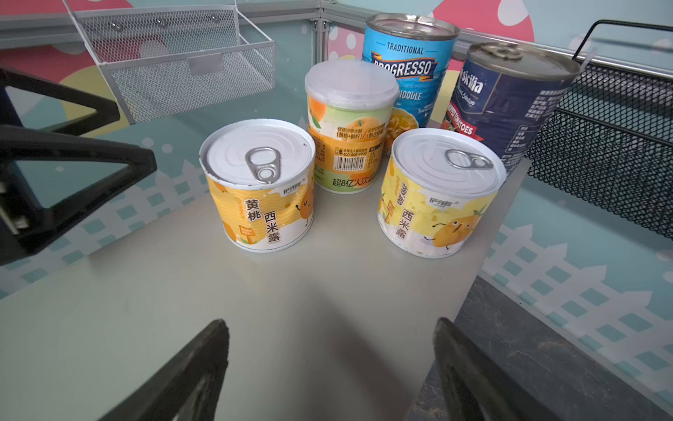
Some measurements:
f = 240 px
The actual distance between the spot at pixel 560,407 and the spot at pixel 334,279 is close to 55 centimeters.
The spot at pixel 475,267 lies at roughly 18 centimeters from the camera.
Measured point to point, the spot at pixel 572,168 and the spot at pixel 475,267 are 21 centimeters apart.
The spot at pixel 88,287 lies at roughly 15 centimeters from the camera.
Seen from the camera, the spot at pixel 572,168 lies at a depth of 27 centimeters.
